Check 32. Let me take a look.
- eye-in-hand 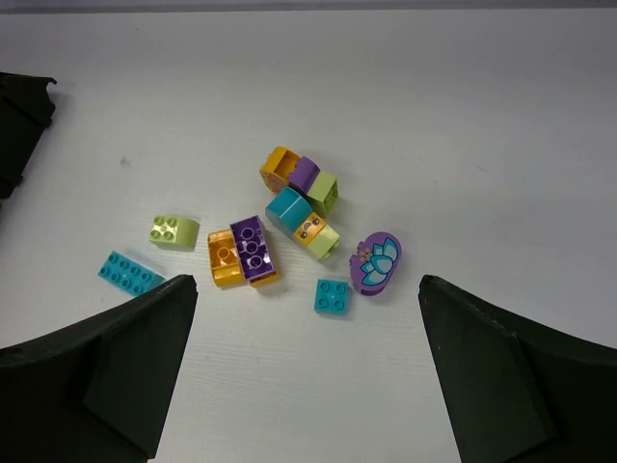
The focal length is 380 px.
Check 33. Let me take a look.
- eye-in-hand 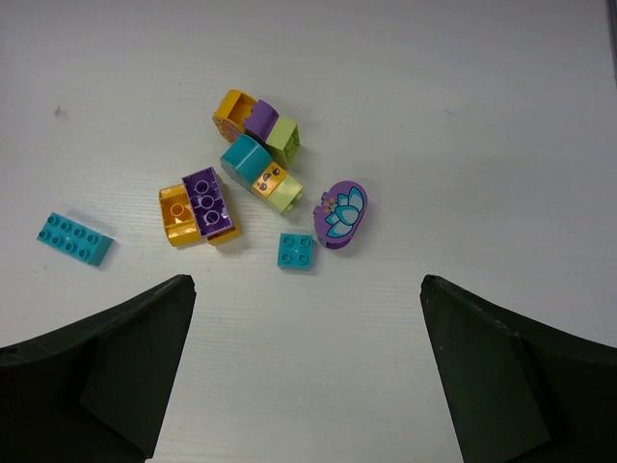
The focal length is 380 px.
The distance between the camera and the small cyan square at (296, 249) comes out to 36.2 centimetres.
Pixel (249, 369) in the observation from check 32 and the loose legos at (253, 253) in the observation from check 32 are 11.8 centimetres apart.
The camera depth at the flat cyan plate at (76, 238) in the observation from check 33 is 37.5 centimetres.
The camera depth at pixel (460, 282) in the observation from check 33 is 36.3 centimetres.
